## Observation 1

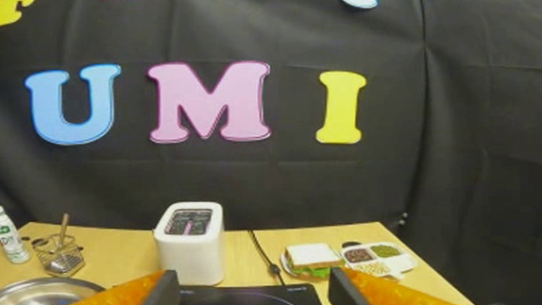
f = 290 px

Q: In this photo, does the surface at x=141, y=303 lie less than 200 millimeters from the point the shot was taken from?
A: Yes.
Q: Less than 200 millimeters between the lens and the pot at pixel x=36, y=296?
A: No.
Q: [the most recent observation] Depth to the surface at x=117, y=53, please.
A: It's 759 millimeters away.
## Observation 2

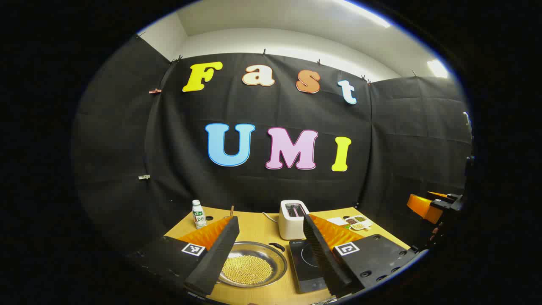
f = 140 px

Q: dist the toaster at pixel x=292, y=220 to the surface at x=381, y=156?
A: Close to 996 millimeters.
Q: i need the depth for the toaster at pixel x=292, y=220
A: About 517 millimeters.
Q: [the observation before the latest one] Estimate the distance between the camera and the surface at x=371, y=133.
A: Its depth is about 942 millimeters.
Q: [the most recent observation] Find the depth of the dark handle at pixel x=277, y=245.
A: It's roughly 490 millimeters from the lens.
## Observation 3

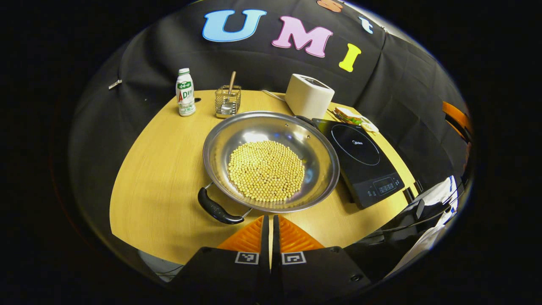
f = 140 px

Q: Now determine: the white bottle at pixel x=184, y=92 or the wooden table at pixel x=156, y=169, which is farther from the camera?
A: the white bottle
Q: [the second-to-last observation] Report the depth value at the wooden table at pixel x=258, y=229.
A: 639 millimeters.
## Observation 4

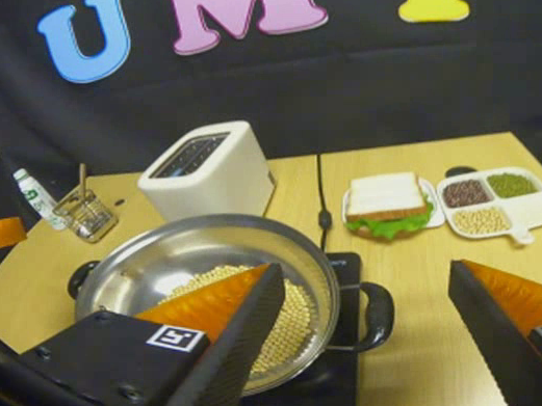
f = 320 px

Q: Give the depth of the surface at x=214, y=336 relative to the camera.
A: I'd say 94 millimeters.
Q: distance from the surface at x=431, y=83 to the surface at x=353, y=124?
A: My estimate is 212 millimeters.
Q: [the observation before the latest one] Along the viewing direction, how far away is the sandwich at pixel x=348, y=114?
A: Maybe 549 millimeters.
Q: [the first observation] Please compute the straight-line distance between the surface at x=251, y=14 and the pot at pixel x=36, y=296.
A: Just about 1005 millimeters.
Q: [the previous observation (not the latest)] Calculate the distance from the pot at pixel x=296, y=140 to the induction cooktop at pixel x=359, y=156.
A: Approximately 191 millimeters.
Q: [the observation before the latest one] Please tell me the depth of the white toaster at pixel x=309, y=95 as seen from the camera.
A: The camera is 421 millimeters from the white toaster at pixel x=309, y=95.
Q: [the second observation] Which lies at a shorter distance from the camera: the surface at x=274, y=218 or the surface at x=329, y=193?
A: The surface at x=274, y=218 is in front.
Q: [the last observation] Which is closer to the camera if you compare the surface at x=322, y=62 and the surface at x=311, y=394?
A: The surface at x=311, y=394 is closest.
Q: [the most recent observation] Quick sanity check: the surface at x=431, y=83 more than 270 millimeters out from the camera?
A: Yes.
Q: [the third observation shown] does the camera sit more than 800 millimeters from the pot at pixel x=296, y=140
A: No.
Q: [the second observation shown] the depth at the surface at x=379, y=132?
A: 935 millimeters.
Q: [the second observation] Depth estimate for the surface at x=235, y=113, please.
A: That's 863 millimeters.
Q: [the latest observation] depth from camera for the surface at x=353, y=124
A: I'd estimate 689 millimeters.
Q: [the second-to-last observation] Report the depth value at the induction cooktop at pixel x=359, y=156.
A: The induction cooktop at pixel x=359, y=156 sits about 330 millimeters away.
